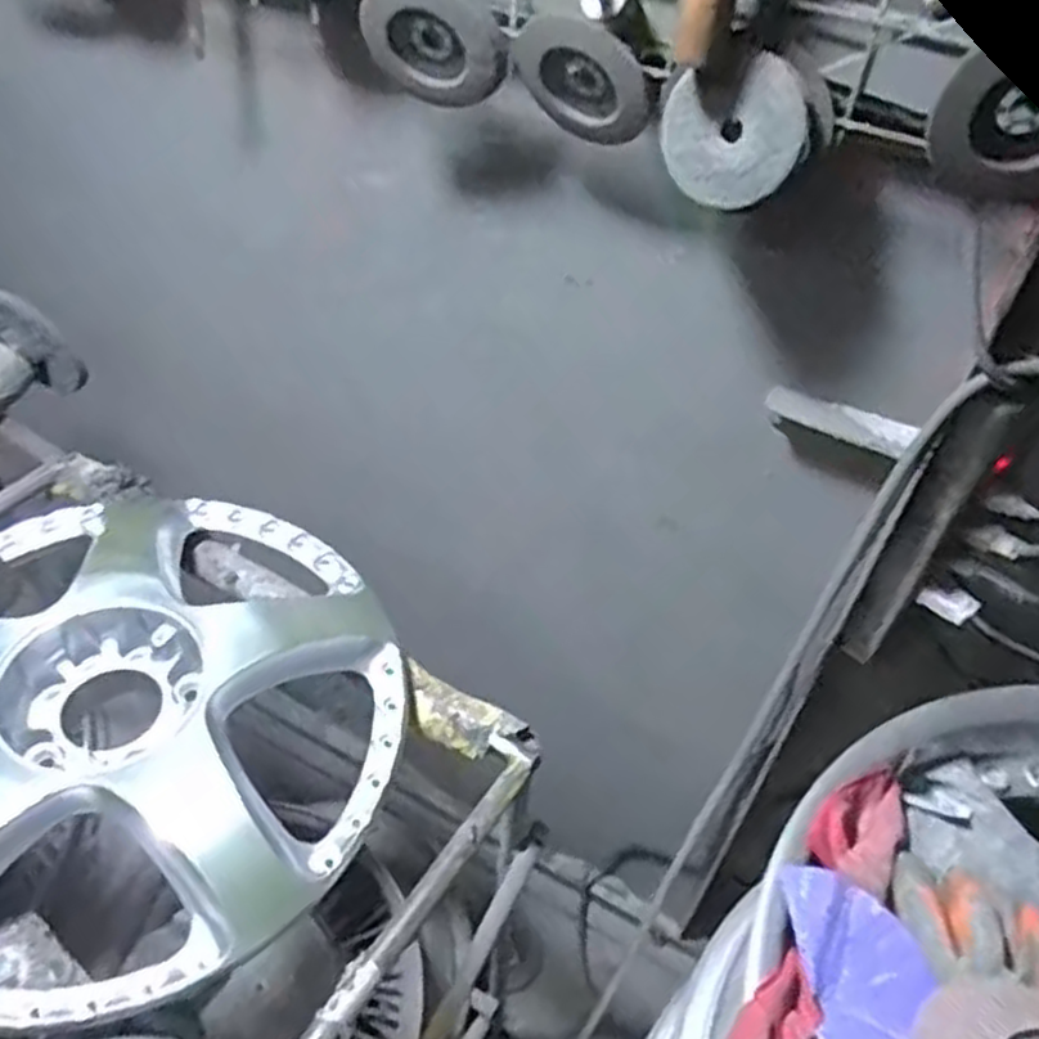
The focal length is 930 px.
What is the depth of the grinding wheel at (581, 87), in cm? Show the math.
Opposite edges: (529, 19), (641, 132)
True size ~ 10.1 cm
Size in the image = sqrt((641 - 529)**2 + (132 - 19)**2) = 159 px
Depth = focal length * true size / size in the image = 930 * 10.1 / 159 = 59.1 cm
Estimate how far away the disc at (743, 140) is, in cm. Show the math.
Opposite edges: (754, 55), (753, 205)
True size ~ 8.7 cm
Size in the image = sqrt((754 - 753)**2 + (205 - 55)**2) = 150 px
Depth = focal length * true size / size in the image = 930 * 8.7 / 150 = 53.9 cm
